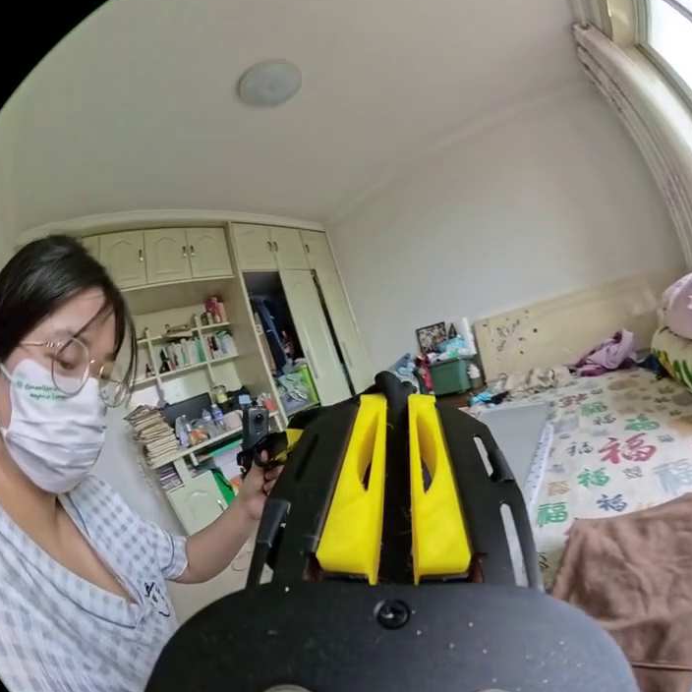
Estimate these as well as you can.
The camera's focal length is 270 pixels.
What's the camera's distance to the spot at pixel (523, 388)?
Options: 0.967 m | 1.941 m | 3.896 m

1.941 m

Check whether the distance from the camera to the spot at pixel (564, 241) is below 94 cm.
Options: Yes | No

No

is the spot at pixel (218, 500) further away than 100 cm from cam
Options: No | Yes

Yes

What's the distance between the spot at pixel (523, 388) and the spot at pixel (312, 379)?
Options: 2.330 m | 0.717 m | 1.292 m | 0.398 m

2.330 m

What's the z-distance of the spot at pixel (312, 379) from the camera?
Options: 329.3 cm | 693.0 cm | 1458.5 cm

329.3 cm

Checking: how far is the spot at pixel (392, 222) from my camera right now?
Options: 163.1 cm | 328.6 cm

328.6 cm

